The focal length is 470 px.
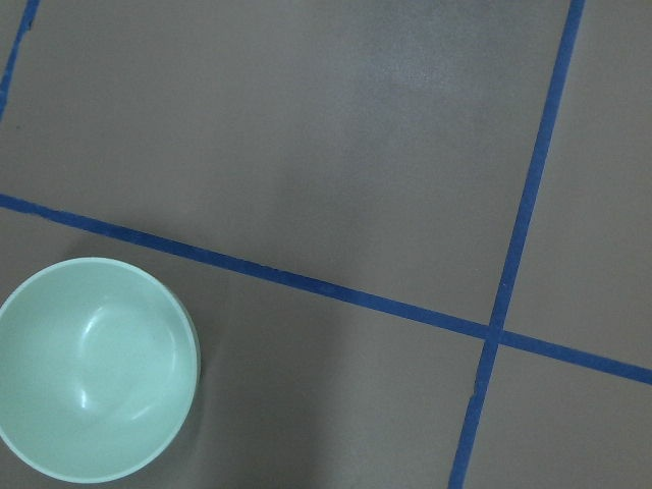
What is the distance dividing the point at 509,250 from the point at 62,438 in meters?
0.32

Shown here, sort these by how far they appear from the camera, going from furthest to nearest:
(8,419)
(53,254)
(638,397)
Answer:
(53,254) > (638,397) > (8,419)

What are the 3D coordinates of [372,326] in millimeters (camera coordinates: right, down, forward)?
(32, 59, 333)

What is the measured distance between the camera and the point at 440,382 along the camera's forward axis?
328mm

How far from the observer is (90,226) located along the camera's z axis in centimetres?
34.7

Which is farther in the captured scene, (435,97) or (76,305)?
(435,97)

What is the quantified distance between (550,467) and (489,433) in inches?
1.83

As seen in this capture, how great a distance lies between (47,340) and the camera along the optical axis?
31.6 cm

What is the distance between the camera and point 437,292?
0.33 metres

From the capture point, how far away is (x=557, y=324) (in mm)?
327

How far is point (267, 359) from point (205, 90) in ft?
0.66

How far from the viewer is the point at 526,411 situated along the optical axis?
324mm

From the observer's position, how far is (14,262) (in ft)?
1.14

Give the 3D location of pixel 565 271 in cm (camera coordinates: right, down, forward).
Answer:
(16.7, 2.0, 32.9)

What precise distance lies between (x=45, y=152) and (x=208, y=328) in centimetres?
18.1

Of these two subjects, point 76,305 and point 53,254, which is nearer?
point 76,305

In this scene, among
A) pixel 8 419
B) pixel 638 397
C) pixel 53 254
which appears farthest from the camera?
pixel 53 254

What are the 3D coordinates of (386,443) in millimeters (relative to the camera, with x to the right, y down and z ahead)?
(41, 139, 327)

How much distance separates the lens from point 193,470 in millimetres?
332

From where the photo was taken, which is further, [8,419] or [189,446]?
[189,446]

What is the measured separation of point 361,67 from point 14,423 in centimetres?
33.0

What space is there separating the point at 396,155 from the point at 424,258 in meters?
0.08

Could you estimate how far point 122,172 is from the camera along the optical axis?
349 mm
